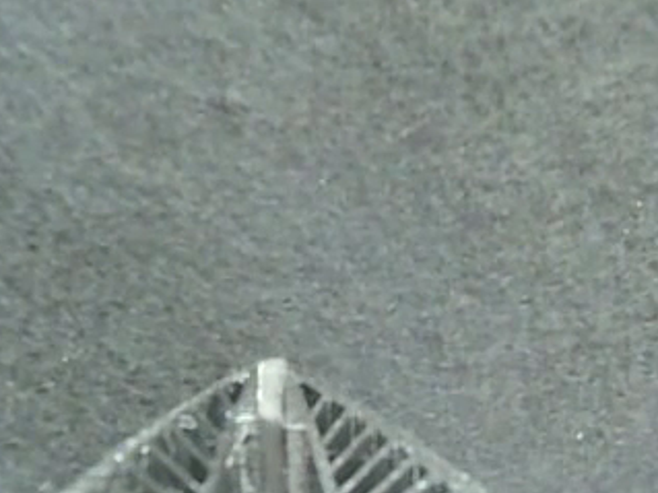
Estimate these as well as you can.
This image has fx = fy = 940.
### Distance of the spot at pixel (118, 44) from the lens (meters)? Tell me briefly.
The spot at pixel (118, 44) sits 0.158 meters from the camera.

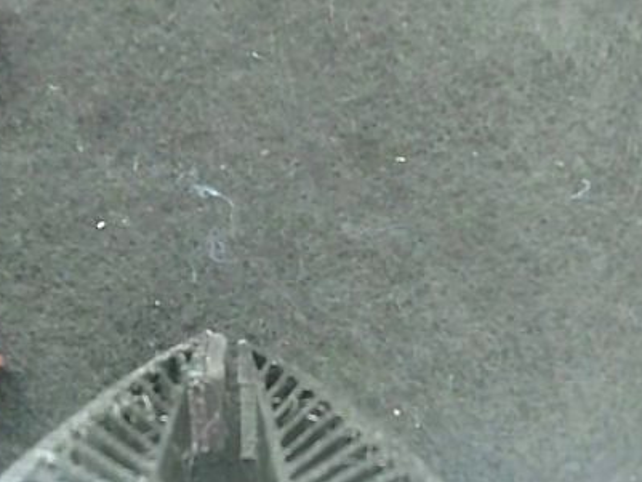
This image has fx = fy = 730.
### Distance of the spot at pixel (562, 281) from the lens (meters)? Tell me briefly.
The spot at pixel (562, 281) sits 0.137 meters from the camera.

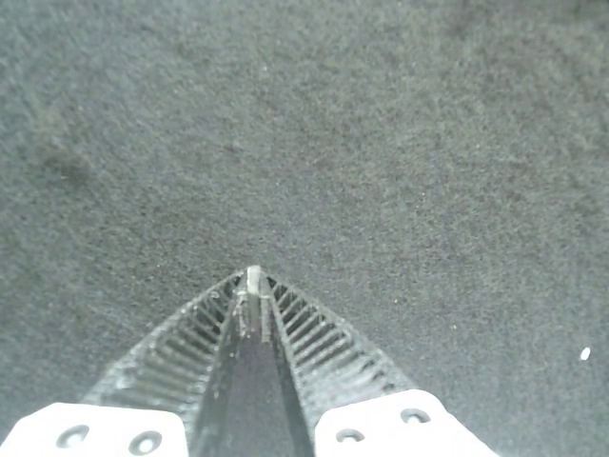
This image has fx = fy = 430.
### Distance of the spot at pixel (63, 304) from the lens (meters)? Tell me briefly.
The spot at pixel (63, 304) sits 0.151 meters from the camera.

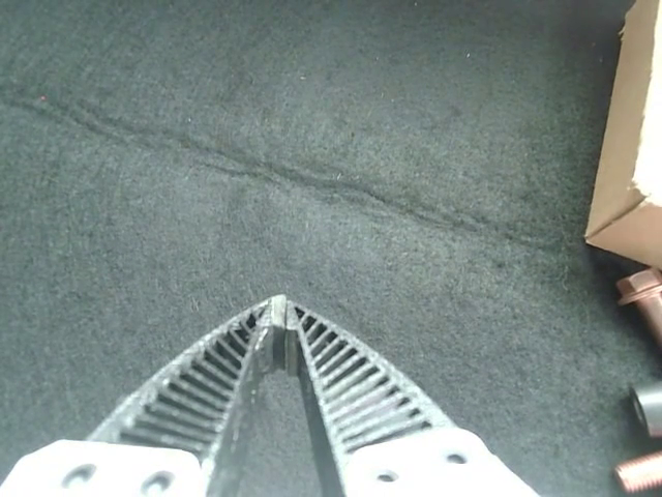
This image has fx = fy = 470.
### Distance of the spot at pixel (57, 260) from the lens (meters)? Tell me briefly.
The spot at pixel (57, 260) sits 0.195 meters from the camera.

